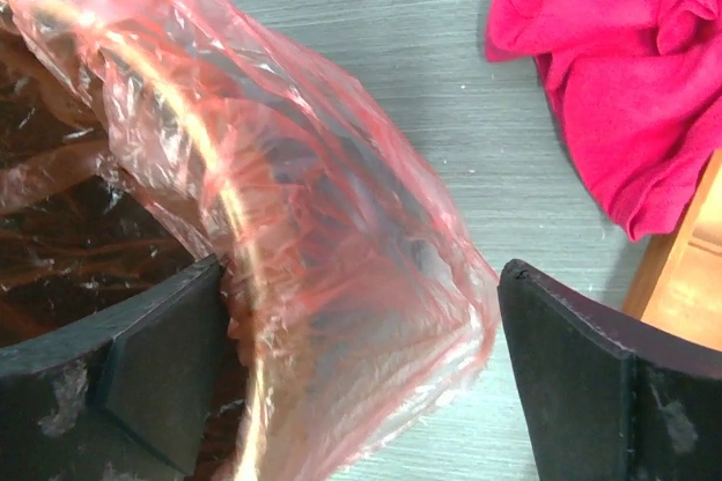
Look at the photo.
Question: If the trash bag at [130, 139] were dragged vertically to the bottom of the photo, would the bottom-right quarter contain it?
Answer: no

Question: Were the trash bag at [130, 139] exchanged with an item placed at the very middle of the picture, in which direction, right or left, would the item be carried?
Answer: left

